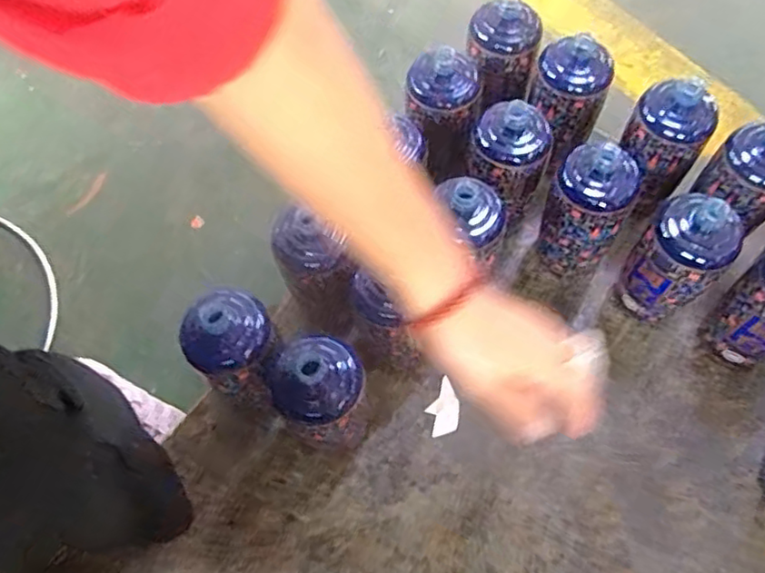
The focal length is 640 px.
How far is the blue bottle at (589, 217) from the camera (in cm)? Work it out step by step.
Opposite edges: (619, 146), (548, 270)
Actual span ≈ 15.2 cm
Span in the image = √((619 - 548)² + (270 - 146)²) = 143 px
Depth = focal length · actual span / span in the image = 640 · 15.2 / 143 = 68.0 cm
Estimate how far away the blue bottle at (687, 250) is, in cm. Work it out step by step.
Opposite edges: (718, 197), (641, 319)
Actual span ≈ 14.7 cm
Span in the image = √((718 - 641)² + (319 - 197)²) = 144 px
Depth = focal length · actual span / span in the image = 640 · 14.7 / 144 = 65.3 cm
